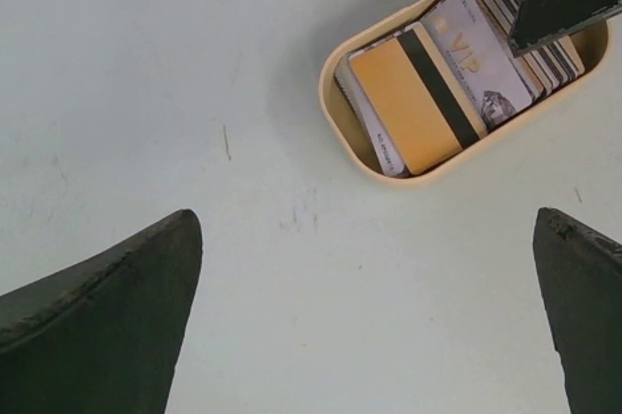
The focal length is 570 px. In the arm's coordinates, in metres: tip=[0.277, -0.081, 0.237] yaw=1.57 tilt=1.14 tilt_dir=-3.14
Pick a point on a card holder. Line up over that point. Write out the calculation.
Card holder: at (335, 108)
Where the gripper would land: (375, 270)
Offset right in the picture ≈ -0.025 m
Offset up in the picture ≈ 0.101 m
Picture right, in the arm's axes = (cos(yaw), sin(yaw)) = (cos(1.57), sin(1.57)) = (0.001, 1.000)
Picture up, in the arm's axes = (-sin(yaw), cos(yaw)) = (-1.000, 0.001)
Move = offset right × picture right + offset up × picture up = -0.025 × (0.001, 1.000) + 0.101 × (-1.000, 0.001) = (-0.101, -0.025) m
Goal = tip + move = (0.277, -0.081) + (-0.101, -0.025) = (0.176, -0.106) m
Distance to move = √((-0.101)² + (-0.025)²) = 0.104 m
Lined up before the move (within 0.02 m)? 0.104 ≥ 0.02, so no
